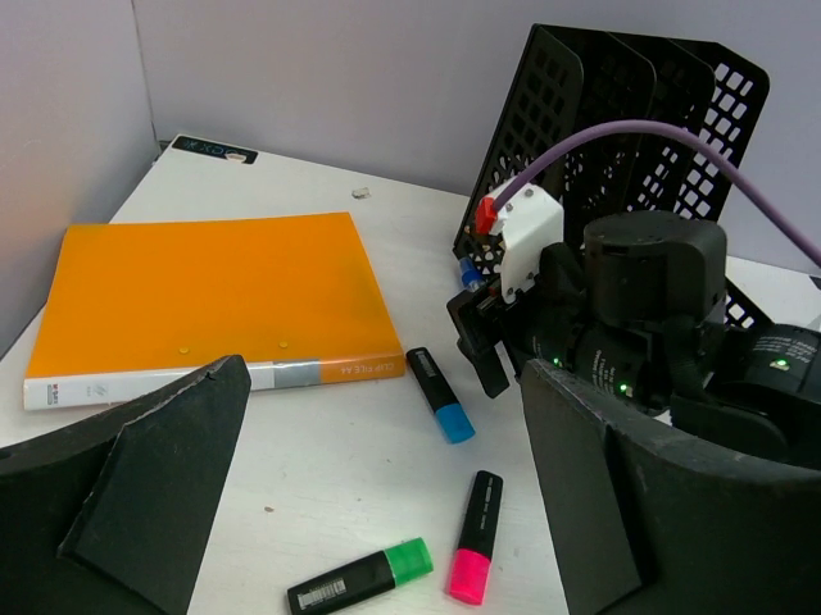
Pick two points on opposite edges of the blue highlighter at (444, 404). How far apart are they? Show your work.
Actual size ~ 10.4 cm
Edges: (414, 349), (464, 440)
Size in pixels = sqrt((464 - 414)**2 + (440 - 349)**2) = 104 px
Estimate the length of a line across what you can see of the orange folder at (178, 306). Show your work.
Actual size ~ 31.3 cm
Edges: (43, 317), (378, 290)
Size in pixels = sqrt((378 - 43)**2 + (317 - 290)**2) = 336 px
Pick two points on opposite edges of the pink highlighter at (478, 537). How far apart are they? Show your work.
Actual size ~ 2.7 cm
Edges: (460, 534), (494, 541)
Size in pixels = sqrt((494 - 460)**2 + (541 - 534)**2) = 35 px
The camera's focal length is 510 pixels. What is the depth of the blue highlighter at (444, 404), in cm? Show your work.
Depth = focal length * actual size / size in pixels = 510 * 10.4 / 104 = 51.0 cm
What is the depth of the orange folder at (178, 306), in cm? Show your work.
Depth = focal length * actual size / size in pixels = 510 * 31.3 / 336 = 47.5 cm
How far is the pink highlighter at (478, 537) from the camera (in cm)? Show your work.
Depth = focal length * actual size / size in pixels = 510 * 2.7 / 35 = 39.3 cm
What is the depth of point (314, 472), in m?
0.416
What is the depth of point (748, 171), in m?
0.686
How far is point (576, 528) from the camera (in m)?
0.104
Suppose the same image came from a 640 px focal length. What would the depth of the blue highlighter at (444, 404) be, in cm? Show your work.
Depth = focal length * actual size / size in pixels = 640 * 10.4 / 104 = 64.0 cm
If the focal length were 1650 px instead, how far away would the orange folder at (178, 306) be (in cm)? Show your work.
Depth = focal length * actual size / size in pixels = 1650 * 31.3 / 336 = 153.7 cm
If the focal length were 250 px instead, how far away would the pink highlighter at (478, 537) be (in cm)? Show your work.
Depth = focal length * actual size / size in pixels = 250 * 2.7 / 35 = 19.3 cm
